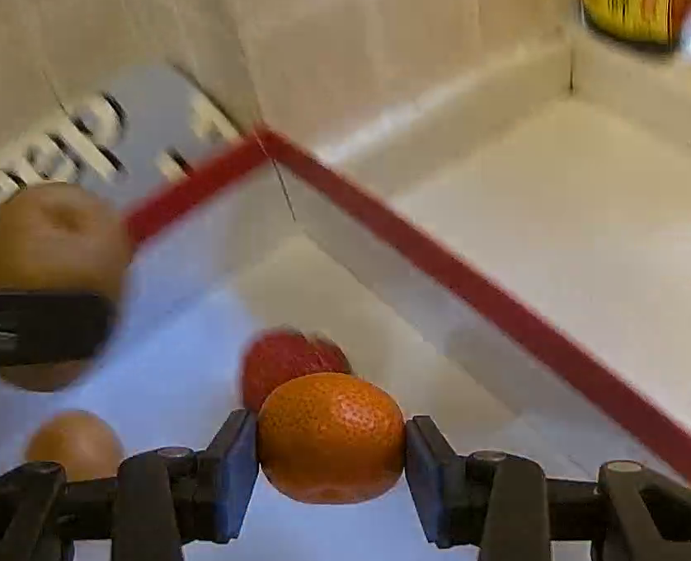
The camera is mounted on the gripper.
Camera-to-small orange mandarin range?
12.4 cm
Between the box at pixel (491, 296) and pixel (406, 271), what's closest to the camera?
the box at pixel (491, 296)
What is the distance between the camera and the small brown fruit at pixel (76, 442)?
22.1 cm
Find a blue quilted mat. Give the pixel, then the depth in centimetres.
not in view
